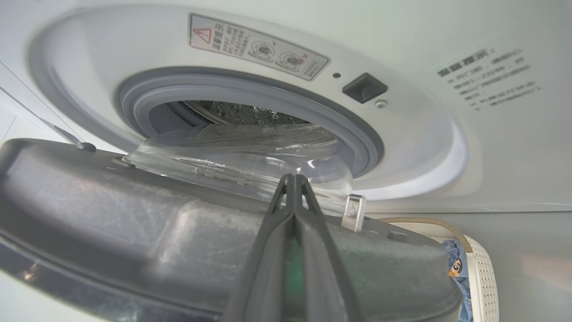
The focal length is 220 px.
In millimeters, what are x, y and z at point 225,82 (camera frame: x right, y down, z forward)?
(-37, -49, 143)

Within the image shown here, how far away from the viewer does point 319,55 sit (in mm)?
106

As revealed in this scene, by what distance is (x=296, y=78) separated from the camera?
0.419 ft

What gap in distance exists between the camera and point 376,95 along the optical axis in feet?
0.405

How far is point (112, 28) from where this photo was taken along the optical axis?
4.64 inches

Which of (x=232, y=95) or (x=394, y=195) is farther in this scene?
(x=394, y=195)

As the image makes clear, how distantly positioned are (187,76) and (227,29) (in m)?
0.057

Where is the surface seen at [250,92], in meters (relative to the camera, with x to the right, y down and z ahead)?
(-0.022, -0.044, 0.146)

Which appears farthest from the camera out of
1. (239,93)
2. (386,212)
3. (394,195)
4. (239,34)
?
(386,212)

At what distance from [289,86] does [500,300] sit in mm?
489

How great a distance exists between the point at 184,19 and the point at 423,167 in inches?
8.38

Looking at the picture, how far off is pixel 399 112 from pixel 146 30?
15.0cm

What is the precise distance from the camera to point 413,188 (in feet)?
0.832

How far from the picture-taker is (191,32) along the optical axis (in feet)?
0.361

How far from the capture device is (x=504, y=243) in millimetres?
358

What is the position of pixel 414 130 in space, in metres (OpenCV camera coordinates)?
(0.089, -0.019, 0.148)

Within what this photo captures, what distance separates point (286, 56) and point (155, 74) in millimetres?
100

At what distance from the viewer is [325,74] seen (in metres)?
0.118

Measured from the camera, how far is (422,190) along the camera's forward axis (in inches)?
9.51

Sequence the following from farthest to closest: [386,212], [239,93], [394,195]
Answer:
[386,212] → [394,195] → [239,93]

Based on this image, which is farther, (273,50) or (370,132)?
(370,132)

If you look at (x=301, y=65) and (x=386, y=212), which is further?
(x=386, y=212)

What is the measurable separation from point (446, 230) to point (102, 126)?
556mm
